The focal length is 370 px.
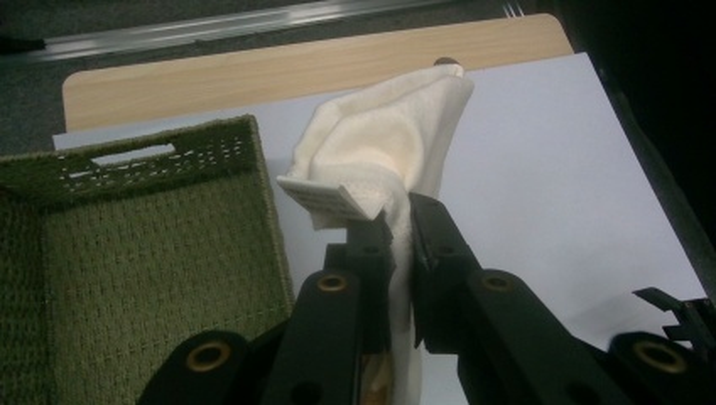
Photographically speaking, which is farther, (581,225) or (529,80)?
(529,80)

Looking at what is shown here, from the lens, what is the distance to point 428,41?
0.587m

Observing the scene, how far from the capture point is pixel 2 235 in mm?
348

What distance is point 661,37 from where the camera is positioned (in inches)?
41.54

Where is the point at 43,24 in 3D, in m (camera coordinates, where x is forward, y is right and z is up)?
(1.176, -1.017, 0.575)

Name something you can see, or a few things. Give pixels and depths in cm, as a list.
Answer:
- white tag (326, 201): 9.6 cm
- green woven basket (127, 253): 41.5 cm
- cream cloth bag (397, 142): 12.3 cm

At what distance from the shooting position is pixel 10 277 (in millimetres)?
347

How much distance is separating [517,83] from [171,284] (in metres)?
0.560

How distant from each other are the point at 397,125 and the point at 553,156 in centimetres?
50.9

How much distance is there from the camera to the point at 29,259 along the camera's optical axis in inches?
14.81

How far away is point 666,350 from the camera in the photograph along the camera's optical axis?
0.058m

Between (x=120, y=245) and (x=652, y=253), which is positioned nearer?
(x=120, y=245)

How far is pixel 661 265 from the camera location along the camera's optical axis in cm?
52.5

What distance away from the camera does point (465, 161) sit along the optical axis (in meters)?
0.521

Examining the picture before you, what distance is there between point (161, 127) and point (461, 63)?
454mm

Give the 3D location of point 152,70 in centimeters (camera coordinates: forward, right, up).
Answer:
(50.8, -28.7, 18.5)

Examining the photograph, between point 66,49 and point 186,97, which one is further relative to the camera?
point 66,49

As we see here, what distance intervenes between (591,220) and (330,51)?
0.460 metres
